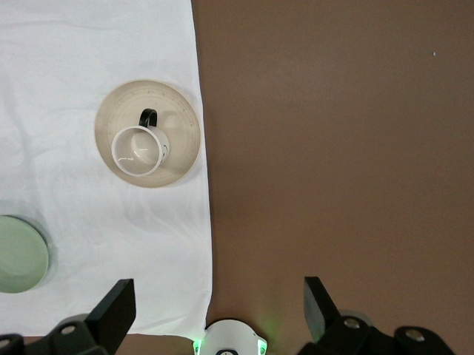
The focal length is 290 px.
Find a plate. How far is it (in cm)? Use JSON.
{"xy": [121, 109], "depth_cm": 59.8}
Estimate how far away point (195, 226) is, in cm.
65.5
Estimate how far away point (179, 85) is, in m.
0.589
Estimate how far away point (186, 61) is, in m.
0.579
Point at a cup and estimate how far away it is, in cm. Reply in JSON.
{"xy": [141, 147], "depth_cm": 61.5}
